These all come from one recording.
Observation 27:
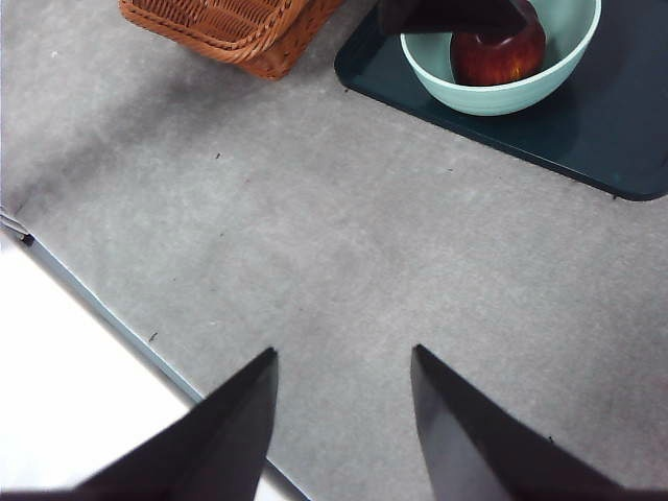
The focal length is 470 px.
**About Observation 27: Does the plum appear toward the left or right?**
right

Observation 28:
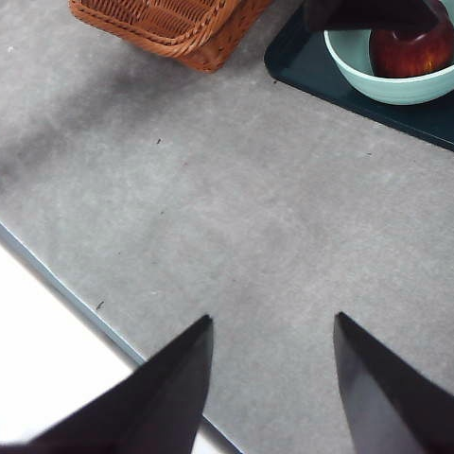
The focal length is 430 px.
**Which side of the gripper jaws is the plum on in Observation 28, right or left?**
right

